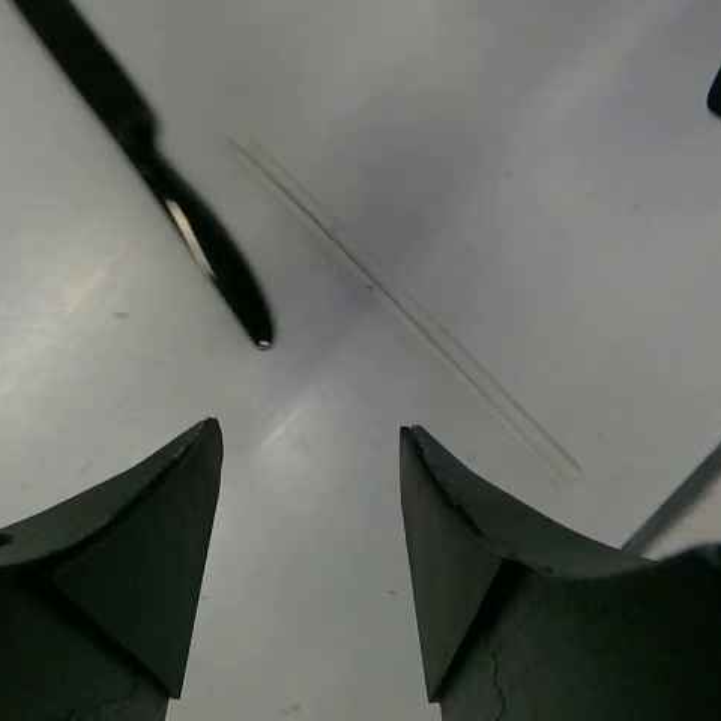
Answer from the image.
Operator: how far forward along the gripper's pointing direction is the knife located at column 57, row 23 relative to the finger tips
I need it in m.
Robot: Looks like 0.160 m.
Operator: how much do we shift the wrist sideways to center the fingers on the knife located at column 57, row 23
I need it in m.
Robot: 0.101 m to the left.
